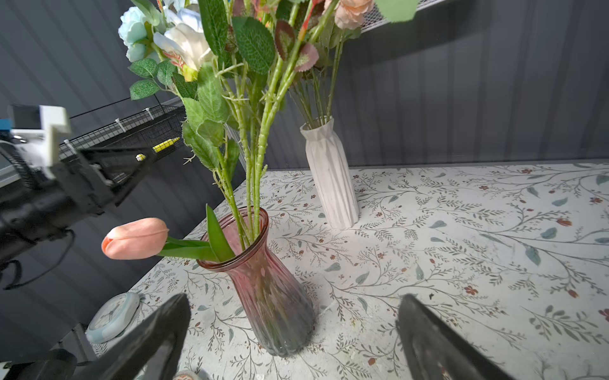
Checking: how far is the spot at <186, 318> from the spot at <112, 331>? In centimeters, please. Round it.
60 centimeters.

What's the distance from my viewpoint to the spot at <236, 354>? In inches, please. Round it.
14 inches.

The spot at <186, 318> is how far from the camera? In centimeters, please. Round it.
9 centimeters.

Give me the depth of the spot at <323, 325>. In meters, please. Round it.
0.36 meters.

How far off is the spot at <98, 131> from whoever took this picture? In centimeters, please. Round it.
59 centimeters.

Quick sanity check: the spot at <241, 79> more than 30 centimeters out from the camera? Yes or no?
No.

